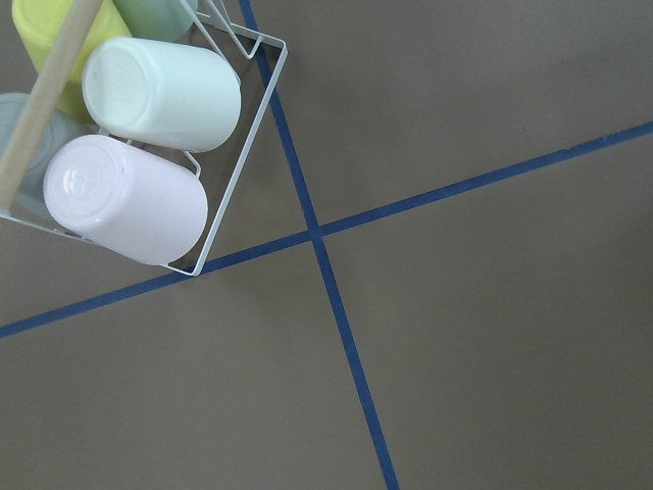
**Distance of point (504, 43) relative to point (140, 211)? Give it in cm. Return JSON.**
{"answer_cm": 35.3}

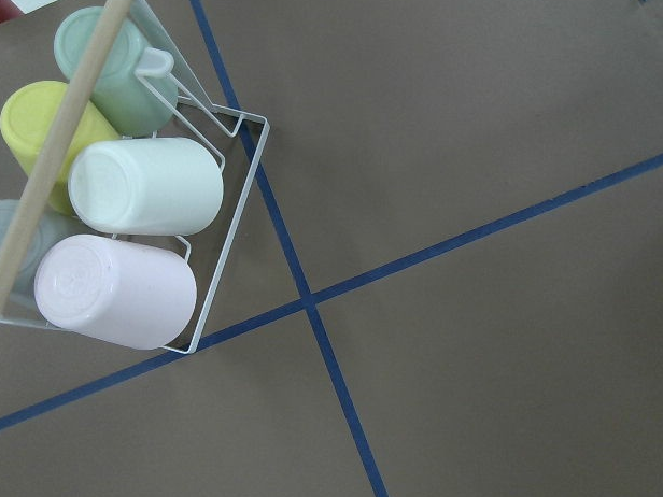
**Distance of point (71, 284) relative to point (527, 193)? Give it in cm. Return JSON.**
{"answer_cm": 36.8}

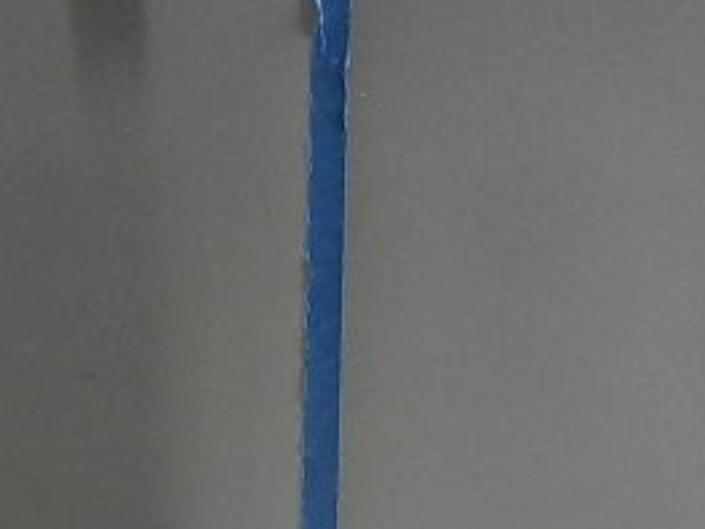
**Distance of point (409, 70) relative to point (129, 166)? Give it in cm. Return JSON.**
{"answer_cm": 7.8}

